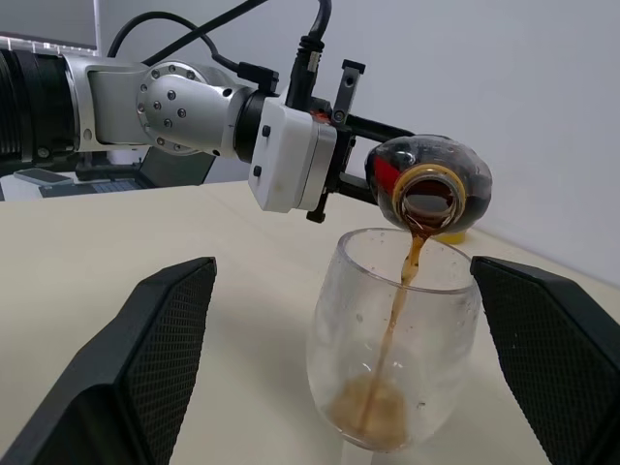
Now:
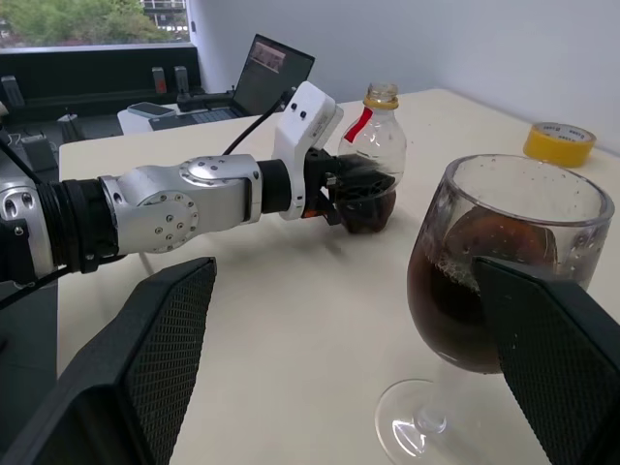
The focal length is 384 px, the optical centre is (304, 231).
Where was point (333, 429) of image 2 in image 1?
out of view
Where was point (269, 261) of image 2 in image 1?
hidden
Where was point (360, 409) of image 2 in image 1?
out of view
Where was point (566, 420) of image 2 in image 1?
on the gripper
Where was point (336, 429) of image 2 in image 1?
out of view
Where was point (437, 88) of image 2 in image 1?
hidden
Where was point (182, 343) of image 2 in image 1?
on the gripper
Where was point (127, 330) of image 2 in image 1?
on the gripper
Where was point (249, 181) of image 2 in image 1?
moved
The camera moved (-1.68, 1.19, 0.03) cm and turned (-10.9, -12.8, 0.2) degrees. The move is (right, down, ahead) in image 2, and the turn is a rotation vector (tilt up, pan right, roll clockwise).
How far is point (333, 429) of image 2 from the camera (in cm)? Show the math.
Same point in image 1: out of view, so can't triangulate
Depth by eye ≈ 24.2 cm
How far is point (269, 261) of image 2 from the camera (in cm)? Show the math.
Same point in image 1: hidden, so can't triangulate
Depth by eye ≈ 37.0 cm
